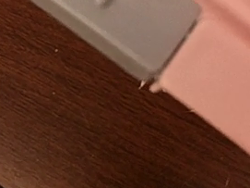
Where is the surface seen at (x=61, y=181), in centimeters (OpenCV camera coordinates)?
(-2.5, 3.4, 11.8)

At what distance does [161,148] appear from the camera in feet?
0.391

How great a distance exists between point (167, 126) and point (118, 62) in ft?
0.274

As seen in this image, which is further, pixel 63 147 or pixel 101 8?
pixel 63 147

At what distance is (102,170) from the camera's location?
0.118 metres

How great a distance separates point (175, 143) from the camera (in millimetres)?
119

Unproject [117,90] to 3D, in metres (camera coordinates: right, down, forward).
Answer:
(-0.003, -0.001, 0.120)

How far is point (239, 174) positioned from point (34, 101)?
0.087 m

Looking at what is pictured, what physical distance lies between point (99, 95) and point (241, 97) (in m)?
0.086

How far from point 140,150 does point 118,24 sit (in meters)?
0.088

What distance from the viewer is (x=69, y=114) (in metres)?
0.119

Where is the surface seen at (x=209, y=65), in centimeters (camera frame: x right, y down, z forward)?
(1.0, -0.4, 3.7)

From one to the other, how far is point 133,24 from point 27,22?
95 mm

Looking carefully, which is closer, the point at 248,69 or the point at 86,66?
the point at 248,69

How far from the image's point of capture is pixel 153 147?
0.119 m

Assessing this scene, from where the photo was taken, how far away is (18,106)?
0.390 ft

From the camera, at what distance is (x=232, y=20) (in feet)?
0.396

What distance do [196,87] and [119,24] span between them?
1.2cm

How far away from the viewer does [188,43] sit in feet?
0.122

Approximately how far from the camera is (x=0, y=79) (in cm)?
11.9
